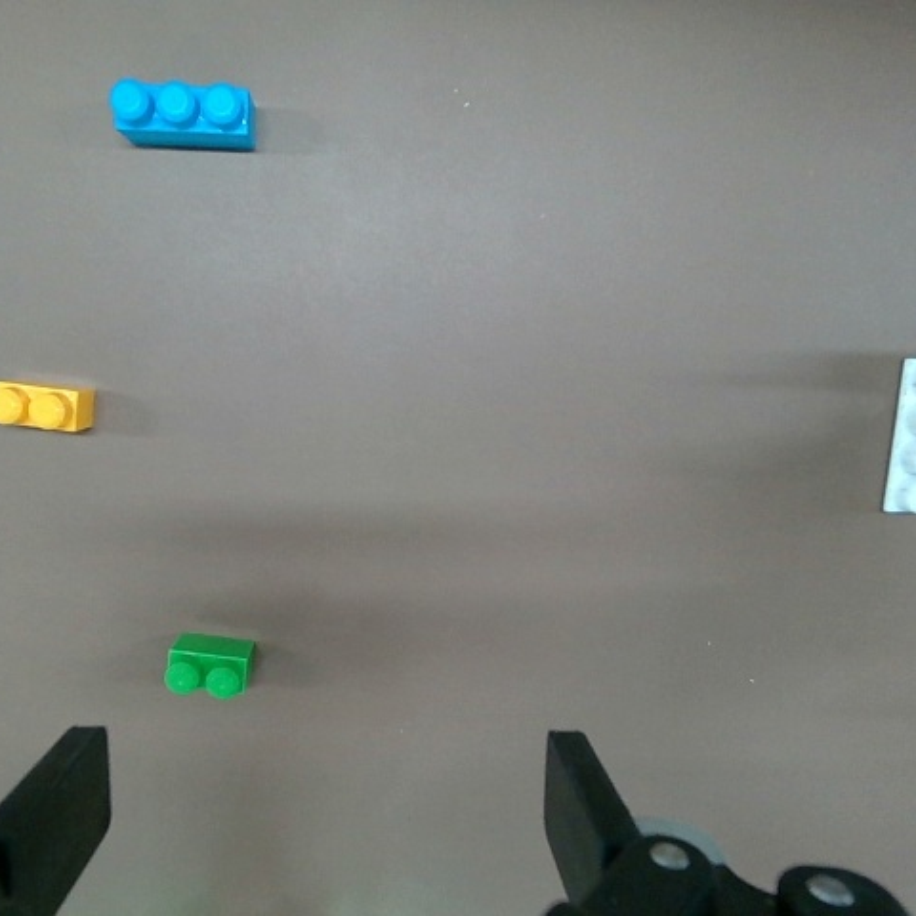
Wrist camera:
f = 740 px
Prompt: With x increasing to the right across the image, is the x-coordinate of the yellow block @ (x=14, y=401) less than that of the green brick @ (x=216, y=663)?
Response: Yes.

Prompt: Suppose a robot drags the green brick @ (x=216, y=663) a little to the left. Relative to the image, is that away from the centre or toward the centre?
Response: Away from the centre.

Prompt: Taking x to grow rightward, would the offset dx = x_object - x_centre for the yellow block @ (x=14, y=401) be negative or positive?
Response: Negative.

